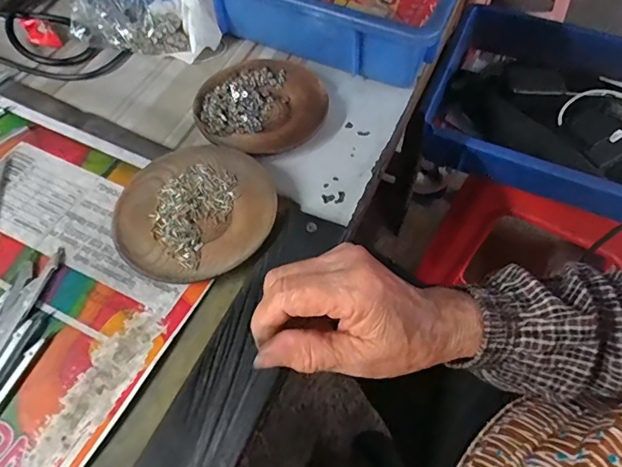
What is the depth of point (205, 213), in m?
0.35
